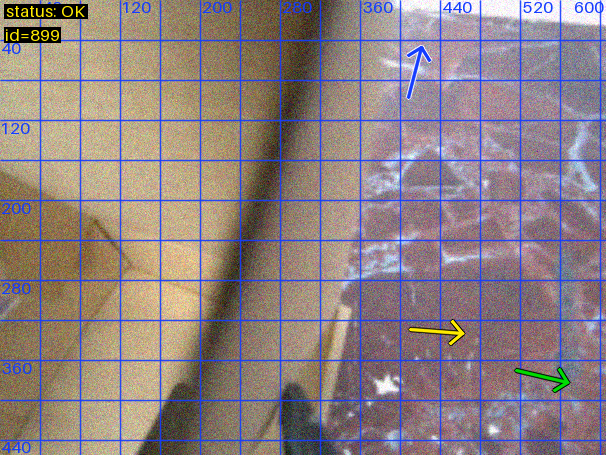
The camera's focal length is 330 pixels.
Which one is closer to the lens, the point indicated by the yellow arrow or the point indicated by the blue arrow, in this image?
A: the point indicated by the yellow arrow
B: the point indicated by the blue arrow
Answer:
A
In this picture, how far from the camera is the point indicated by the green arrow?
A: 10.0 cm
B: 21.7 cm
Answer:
B
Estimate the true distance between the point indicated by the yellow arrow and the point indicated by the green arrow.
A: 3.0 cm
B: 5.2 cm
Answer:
B
